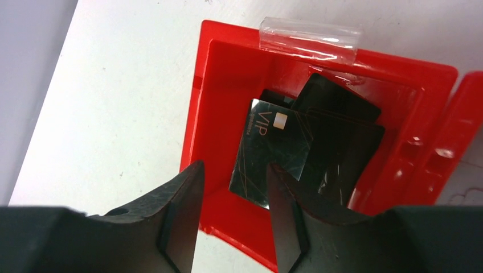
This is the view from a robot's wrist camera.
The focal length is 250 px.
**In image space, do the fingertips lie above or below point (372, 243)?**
above

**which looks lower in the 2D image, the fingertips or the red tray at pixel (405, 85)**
the fingertips

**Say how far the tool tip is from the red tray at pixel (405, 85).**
~9.5 centimeters

